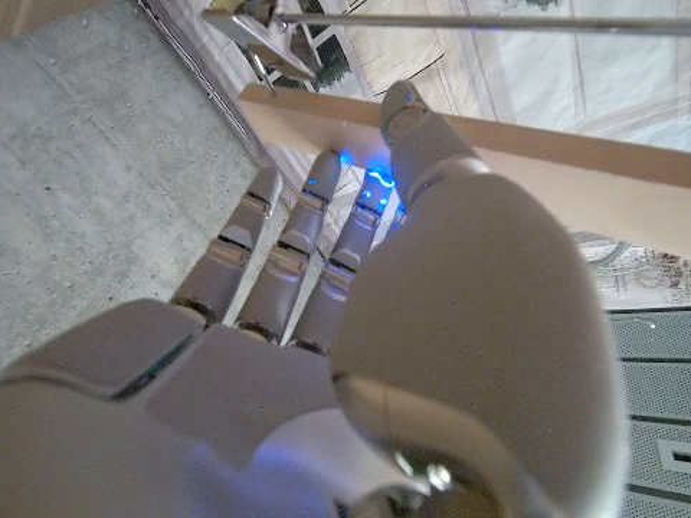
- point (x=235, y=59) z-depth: 55.2 cm
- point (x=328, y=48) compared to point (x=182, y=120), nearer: point (x=328, y=48)
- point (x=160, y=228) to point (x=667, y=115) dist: 74.2 cm
